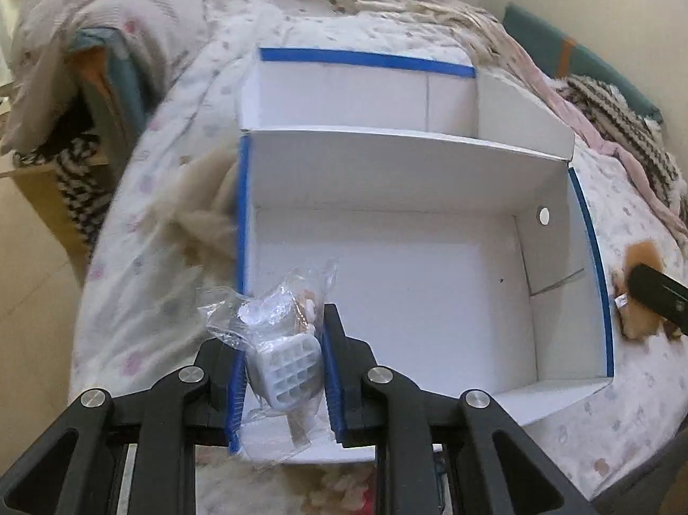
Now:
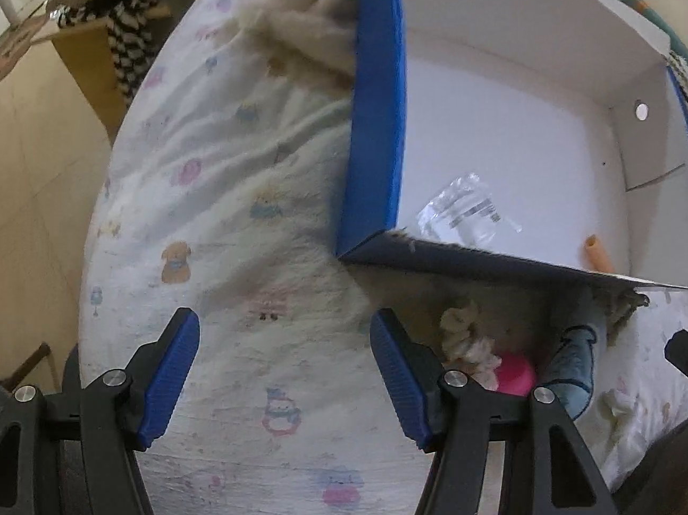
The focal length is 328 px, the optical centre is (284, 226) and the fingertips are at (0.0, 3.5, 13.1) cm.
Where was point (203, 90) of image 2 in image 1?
[135, 290]
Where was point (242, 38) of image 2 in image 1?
[161, 230]
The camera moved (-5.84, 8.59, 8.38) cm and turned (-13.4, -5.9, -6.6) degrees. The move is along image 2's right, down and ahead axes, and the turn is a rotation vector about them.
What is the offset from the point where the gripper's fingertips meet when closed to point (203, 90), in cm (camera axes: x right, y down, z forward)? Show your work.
Same point in image 1: (135, 290)
Lens distortion: too large to triangulate
Depth by eye ~ 24.8 cm
Right of the camera ~ -6.7 cm
Down from the camera ~ -11.2 cm
From the fingertips = (right, down, depth) - fingertips = (-6.7, -11.2, 24.8) - (0.0, 3.5, 13.1) = (-6.7, -14.7, 11.7) cm
Would closing now pinch that exact spot? no
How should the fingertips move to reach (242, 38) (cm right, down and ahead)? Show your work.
Same point in image 1: (161, 230)
Lens distortion: too large to triangulate
Depth by eye ~ 27.1 cm
Right of the camera ~ -4.0 cm
Down from the camera ~ -17.8 cm
From the fingertips = (right, down, depth) - fingertips = (-4.0, -17.8, 27.1) - (0.0, 3.5, 13.1) = (-4.0, -21.3, 14.0) cm
Would closing now pinch that exact spot? no
